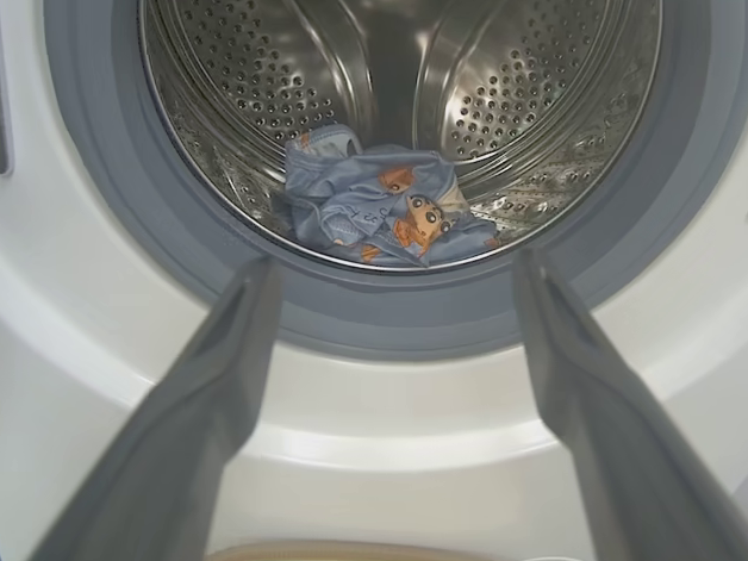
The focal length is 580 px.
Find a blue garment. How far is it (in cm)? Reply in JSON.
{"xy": [379, 204], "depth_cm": 42.9}
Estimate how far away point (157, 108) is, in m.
0.332
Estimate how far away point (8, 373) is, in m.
0.315
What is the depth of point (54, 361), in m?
0.314
